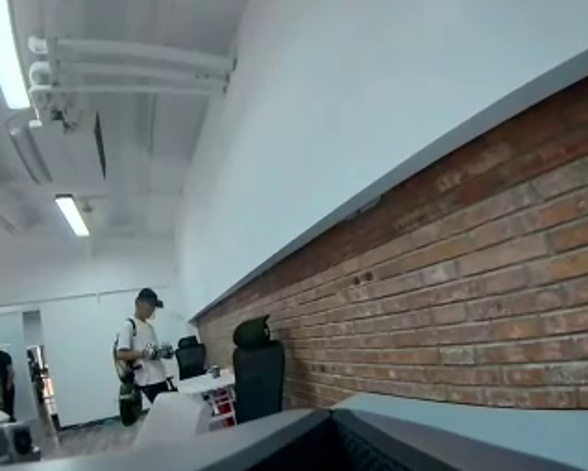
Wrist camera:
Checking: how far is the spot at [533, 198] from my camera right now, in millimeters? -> 479 mm
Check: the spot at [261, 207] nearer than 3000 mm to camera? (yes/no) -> yes
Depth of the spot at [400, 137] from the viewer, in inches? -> 25.8 in
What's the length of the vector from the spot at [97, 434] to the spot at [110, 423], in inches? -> 12.0 in
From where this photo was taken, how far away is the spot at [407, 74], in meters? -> 0.624 m
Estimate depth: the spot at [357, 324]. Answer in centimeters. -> 99.5 cm
